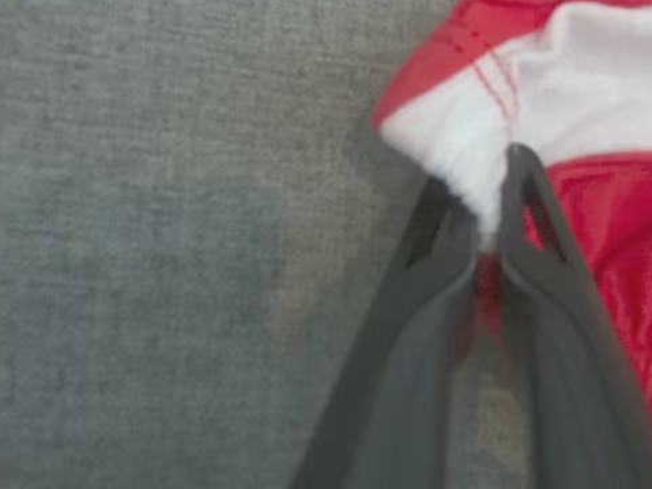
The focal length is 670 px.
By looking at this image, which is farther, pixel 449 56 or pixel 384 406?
pixel 449 56

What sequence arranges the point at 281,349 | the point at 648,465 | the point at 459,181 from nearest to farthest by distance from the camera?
the point at 648,465
the point at 459,181
the point at 281,349

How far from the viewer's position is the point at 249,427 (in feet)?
0.37

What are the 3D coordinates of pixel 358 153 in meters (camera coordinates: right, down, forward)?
(0.005, -0.015, 0.109)

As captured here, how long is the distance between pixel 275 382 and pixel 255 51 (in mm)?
52

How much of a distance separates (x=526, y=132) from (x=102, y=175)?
0.210 feet

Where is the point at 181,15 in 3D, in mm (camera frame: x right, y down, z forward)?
(-22, -35, 105)

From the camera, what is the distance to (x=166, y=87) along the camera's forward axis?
0.11 m

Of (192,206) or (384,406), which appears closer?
(384,406)

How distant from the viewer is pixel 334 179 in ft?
0.36

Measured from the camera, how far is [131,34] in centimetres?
10.5

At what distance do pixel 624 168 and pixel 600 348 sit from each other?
1.91 inches

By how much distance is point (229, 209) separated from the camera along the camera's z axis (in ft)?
0.35

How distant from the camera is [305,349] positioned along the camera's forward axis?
0.365ft

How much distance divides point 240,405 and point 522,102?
6.4 centimetres

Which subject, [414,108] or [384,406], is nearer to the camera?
[384,406]

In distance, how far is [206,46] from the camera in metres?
0.11

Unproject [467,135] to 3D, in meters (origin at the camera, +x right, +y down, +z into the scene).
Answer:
(0.020, -0.015, 0.092)

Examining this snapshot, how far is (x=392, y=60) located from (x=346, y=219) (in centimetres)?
2.7

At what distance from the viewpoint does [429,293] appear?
78 mm

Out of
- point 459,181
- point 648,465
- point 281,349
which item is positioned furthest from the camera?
point 281,349

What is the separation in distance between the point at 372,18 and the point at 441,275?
0.05 m

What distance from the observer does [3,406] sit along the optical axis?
4.29 inches
